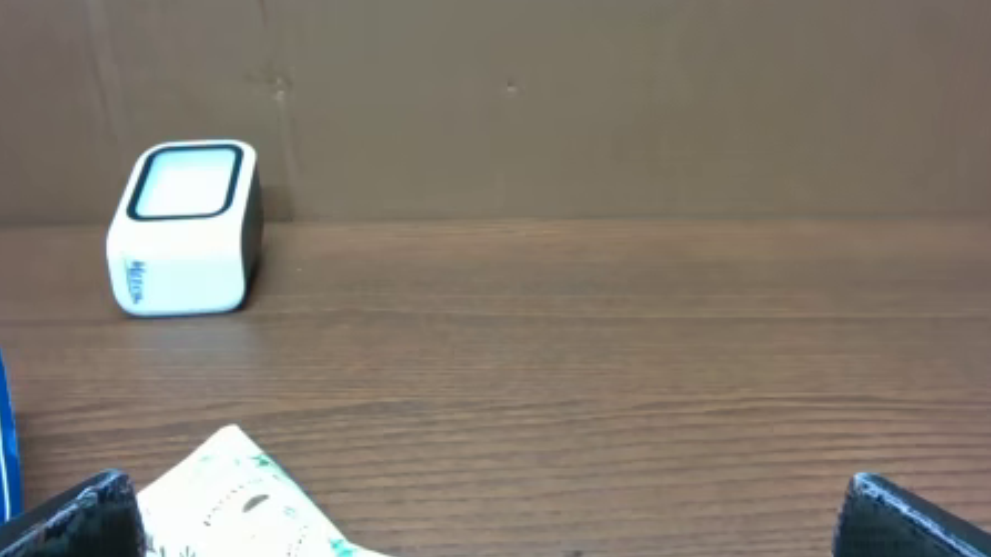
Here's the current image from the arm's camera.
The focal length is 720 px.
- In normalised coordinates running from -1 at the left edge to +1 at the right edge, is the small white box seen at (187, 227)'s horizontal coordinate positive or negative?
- negative
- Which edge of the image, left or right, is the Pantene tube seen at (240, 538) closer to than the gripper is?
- left
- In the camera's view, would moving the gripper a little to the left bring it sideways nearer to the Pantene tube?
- yes
